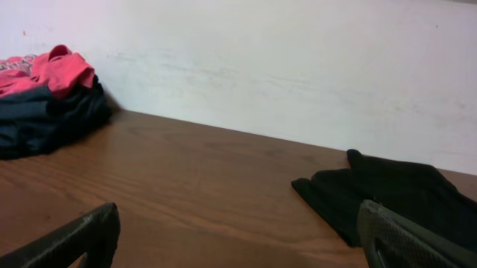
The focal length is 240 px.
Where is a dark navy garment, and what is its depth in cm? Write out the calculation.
Position in the image: (45, 121)
Edge pixels: (47, 87), (57, 147)
Apparent size = √((57 − 47)² + (147 − 87)²) = 61 px
Real size ≈ 11.6 cm
Depth = focal length × real size / apparent size = 240 × 11.6 / 61 = 45.6 cm
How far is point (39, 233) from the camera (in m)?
0.29
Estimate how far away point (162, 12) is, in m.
0.56
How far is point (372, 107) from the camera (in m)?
0.56
